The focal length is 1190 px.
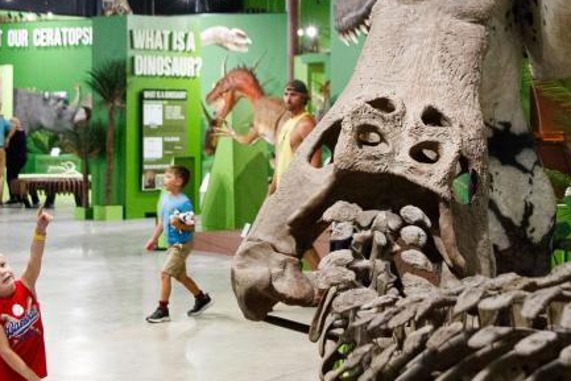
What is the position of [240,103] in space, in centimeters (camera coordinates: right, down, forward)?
(-71, -137, 1865)

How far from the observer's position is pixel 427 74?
2.29 m

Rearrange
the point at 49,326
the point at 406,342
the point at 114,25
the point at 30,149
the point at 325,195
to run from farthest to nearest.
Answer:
the point at 30,149 > the point at 114,25 > the point at 49,326 > the point at 325,195 > the point at 406,342

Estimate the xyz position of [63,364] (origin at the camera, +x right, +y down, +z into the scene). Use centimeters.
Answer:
(-132, 104, 707)

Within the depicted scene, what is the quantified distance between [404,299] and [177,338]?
6.11m

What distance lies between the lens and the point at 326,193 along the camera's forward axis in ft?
7.12

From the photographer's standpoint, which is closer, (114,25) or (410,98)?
(410,98)

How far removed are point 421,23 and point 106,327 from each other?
20.5 feet

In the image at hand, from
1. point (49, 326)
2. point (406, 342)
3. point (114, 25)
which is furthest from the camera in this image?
point (114, 25)

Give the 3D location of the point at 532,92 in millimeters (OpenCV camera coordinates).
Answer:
(1522, -603, 7356)

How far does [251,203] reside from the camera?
14.8 meters

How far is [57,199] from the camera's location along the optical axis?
2219 cm

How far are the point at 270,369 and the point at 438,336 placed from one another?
527 cm

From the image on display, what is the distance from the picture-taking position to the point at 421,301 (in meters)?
1.91

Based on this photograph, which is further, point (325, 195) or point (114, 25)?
point (114, 25)

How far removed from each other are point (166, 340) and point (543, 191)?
5.08 m

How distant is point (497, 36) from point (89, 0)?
92.8 ft

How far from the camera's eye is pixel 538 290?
1760 millimetres

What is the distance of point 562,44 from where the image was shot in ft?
9.53

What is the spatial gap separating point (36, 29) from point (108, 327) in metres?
16.8

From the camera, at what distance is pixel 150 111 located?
17914 mm

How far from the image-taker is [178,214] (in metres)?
8.46

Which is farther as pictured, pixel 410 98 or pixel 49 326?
pixel 49 326
